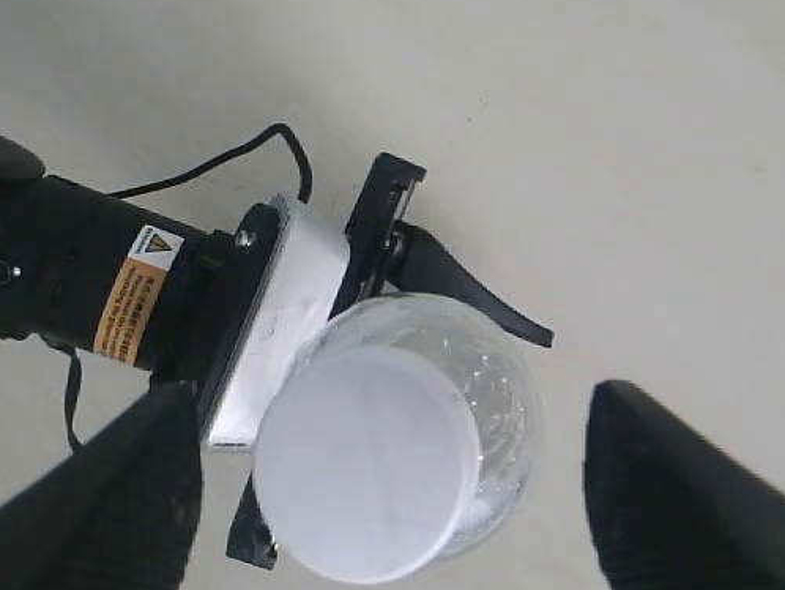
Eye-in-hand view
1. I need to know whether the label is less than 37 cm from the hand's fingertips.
Yes.
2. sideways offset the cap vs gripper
Left 0.5 cm.
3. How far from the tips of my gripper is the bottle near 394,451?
0.3 cm.
